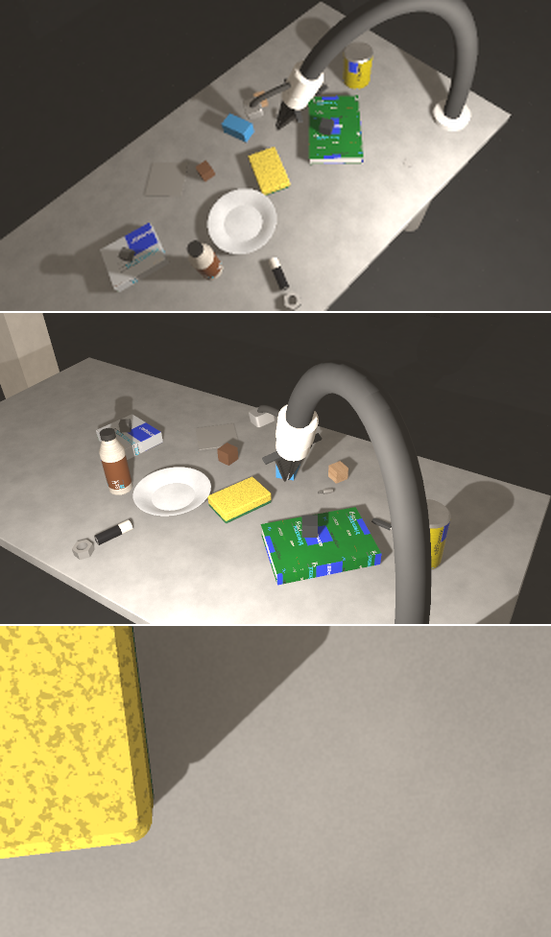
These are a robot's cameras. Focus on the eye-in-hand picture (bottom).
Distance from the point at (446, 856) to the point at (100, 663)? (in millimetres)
71 millimeters
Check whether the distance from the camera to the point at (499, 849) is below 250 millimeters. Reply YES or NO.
YES
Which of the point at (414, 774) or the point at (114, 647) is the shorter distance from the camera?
the point at (114, 647)
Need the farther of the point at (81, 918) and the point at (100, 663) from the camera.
the point at (81, 918)
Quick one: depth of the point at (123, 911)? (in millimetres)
181 millimeters
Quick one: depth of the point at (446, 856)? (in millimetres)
185 millimeters
